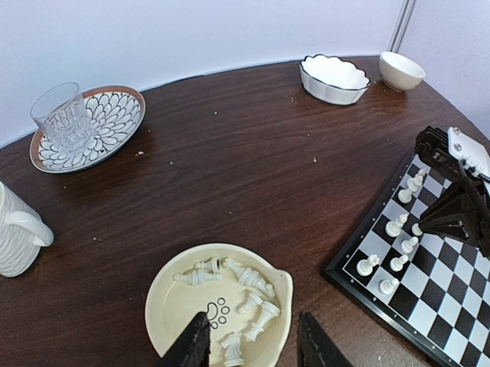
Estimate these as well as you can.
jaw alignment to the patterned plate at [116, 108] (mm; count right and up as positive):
-241, 56
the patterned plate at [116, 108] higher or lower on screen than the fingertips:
higher
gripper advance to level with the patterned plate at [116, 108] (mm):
351
